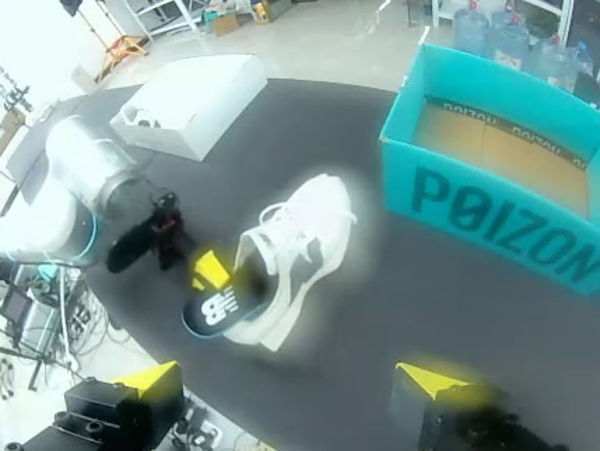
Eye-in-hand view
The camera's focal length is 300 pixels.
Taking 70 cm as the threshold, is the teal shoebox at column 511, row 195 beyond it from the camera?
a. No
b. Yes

a

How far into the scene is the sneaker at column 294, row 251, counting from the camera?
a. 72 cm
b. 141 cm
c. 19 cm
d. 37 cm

d

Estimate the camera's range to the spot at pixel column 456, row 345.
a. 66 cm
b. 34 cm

b

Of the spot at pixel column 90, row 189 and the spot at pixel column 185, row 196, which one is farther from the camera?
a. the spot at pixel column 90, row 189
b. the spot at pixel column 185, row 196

b

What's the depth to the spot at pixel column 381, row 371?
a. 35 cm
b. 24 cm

a

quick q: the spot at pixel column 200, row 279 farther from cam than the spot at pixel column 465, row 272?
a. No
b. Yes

a

